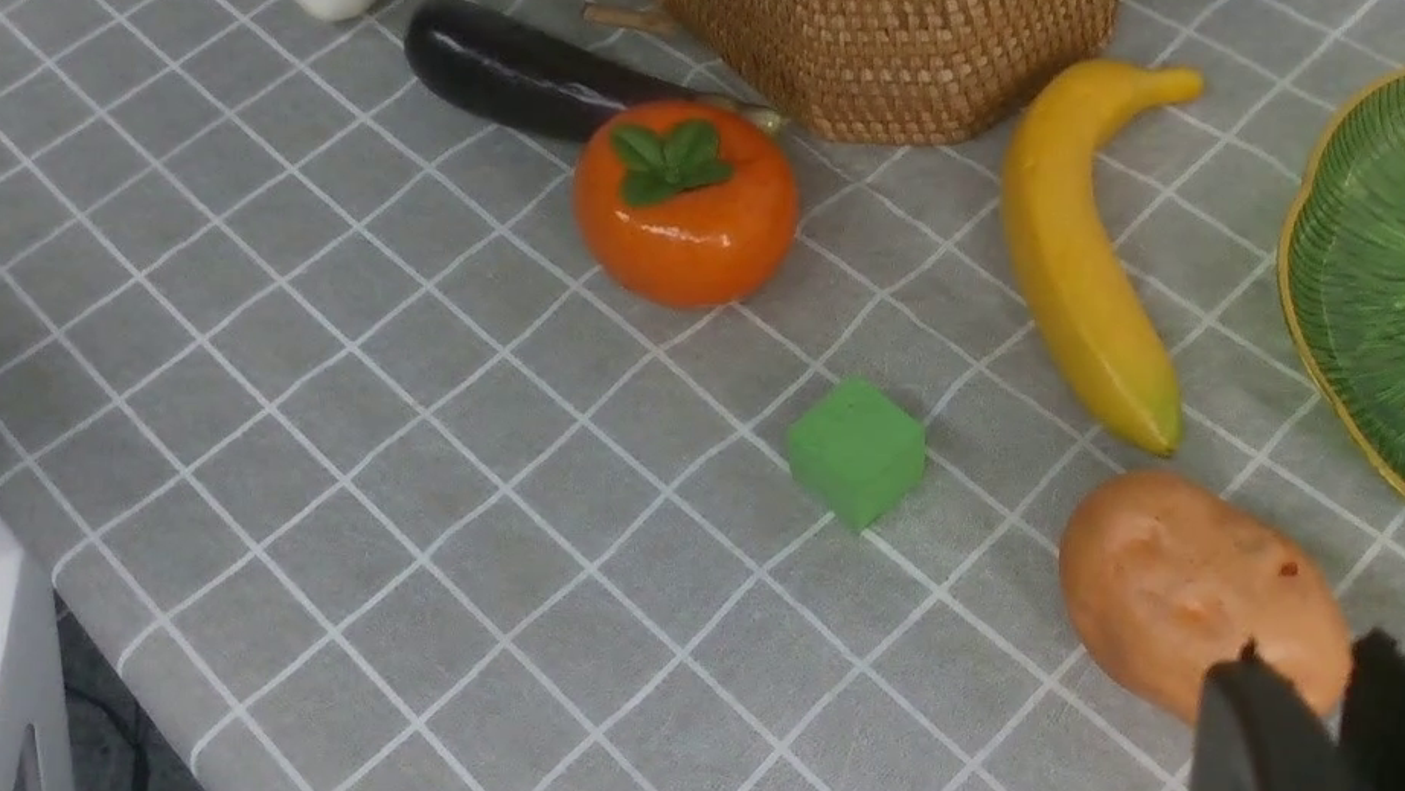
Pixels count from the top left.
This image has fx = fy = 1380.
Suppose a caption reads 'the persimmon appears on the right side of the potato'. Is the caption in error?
Yes.
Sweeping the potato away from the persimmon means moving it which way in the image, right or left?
Right.
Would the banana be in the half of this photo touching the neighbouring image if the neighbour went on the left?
No.
